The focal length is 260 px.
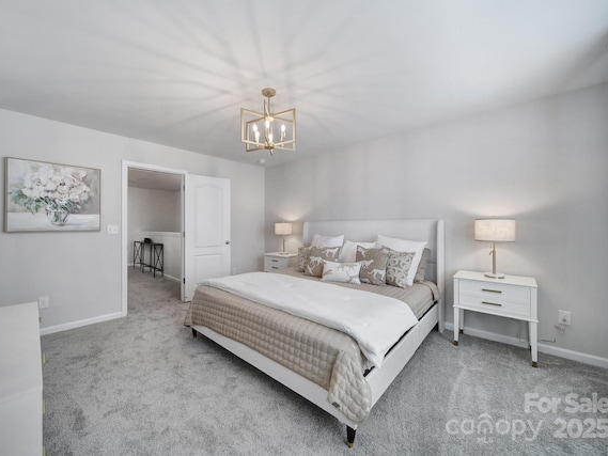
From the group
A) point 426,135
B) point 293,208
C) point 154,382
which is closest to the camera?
point 154,382

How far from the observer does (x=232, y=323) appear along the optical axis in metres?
2.17

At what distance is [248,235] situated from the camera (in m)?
4.97

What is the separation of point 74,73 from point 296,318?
255cm

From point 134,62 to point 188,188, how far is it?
2278 mm

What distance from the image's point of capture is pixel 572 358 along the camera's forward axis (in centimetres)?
241

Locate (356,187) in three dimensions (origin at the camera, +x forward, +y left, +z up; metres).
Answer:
(3.85, -0.75, 0.59)

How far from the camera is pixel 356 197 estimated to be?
152 inches

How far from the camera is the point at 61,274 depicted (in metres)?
2.86

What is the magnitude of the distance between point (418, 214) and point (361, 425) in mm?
2420

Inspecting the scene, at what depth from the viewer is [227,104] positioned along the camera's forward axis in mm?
2502

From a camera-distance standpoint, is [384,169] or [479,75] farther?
[384,169]

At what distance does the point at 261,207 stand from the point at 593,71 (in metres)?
4.42

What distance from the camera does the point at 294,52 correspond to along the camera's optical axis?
1783 millimetres

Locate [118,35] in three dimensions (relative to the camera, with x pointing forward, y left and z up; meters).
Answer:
(1.59, 1.18, 1.21)

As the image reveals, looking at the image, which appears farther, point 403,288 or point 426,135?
point 426,135

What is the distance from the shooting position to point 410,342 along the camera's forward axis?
2098 millimetres

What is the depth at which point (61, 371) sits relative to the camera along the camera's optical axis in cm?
203

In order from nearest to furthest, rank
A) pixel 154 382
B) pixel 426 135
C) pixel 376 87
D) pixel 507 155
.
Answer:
pixel 154 382, pixel 376 87, pixel 507 155, pixel 426 135

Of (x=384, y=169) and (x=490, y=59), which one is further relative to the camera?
(x=384, y=169)

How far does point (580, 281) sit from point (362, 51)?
2.69 metres

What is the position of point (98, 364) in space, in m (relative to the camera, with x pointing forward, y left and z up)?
(2.15, 1.76, -1.17)

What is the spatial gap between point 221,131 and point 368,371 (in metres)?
2.99
